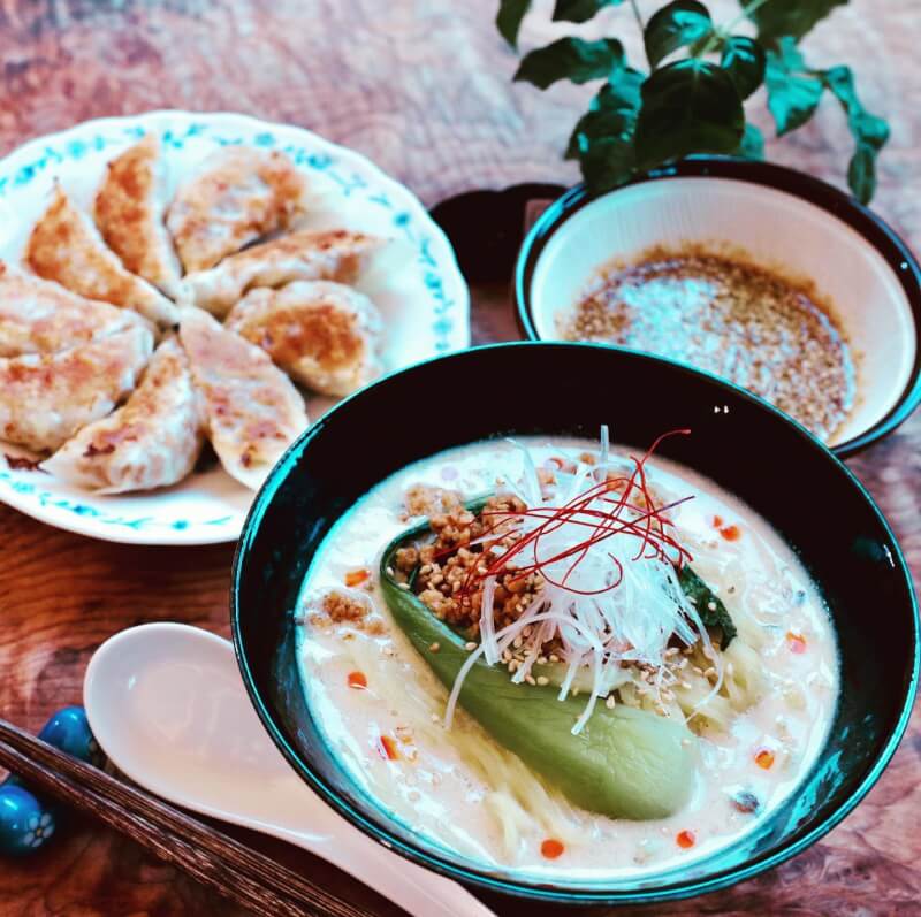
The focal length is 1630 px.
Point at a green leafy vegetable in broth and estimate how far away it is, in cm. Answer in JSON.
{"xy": [545, 721], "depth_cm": 47.1}
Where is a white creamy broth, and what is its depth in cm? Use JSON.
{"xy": [488, 773], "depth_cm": 47.3}
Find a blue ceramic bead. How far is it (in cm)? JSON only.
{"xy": [73, 735], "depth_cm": 53.7}
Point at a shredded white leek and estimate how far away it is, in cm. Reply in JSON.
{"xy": [580, 597], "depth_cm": 48.5}
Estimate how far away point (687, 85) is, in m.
0.604
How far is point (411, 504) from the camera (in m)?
0.527
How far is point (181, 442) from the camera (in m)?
0.614
